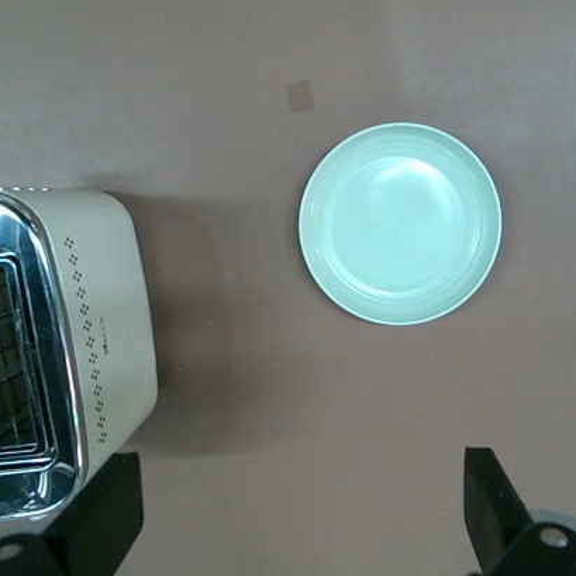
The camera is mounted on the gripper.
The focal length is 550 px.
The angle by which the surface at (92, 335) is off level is 88°.
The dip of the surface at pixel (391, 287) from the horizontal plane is 3°.
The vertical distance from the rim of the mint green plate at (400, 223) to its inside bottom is 1.3 cm.
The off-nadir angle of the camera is 12°.
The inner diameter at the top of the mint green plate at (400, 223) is 18.7 cm.
